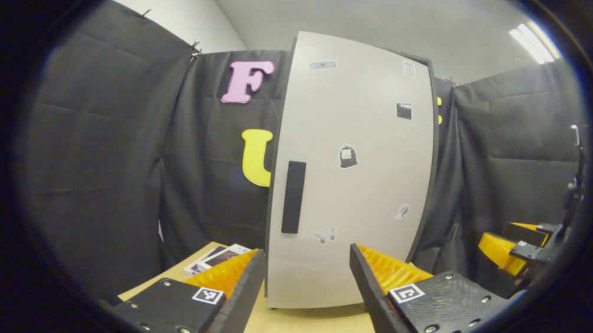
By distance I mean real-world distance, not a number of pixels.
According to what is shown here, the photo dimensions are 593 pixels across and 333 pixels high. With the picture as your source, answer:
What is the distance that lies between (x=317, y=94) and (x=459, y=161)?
1.057m

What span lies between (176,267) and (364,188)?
0.930 m

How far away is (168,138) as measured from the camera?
97.9 centimetres

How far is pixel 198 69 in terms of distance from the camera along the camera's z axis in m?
1.042

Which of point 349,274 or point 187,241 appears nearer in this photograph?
point 349,274

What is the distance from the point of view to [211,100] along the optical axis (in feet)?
3.433

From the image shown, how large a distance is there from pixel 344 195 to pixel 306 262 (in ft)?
0.736

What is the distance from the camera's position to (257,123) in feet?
3.399

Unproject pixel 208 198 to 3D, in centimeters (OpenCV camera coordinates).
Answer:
(-51.9, 21.5, 101.4)

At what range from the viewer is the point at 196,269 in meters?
0.592

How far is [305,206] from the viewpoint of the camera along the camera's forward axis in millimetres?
416

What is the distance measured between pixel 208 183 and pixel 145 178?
40.0cm

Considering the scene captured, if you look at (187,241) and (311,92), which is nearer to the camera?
(311,92)

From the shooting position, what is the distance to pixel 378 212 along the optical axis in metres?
0.407

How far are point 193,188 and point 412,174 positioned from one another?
42.87 inches

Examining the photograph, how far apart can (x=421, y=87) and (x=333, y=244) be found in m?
0.521

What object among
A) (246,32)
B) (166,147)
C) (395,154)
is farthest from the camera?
(246,32)

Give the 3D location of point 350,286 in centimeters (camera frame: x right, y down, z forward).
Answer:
(15.3, 40.9, 43.7)

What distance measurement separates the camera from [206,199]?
3.334ft

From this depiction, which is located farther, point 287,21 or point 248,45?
point 248,45

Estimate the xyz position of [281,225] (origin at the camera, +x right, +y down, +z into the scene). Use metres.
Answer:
(-0.037, 0.161, 0.428)

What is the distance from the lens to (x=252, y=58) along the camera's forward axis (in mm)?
1084

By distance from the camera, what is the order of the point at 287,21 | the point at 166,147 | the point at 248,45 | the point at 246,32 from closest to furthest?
the point at 166,147
the point at 287,21
the point at 246,32
the point at 248,45
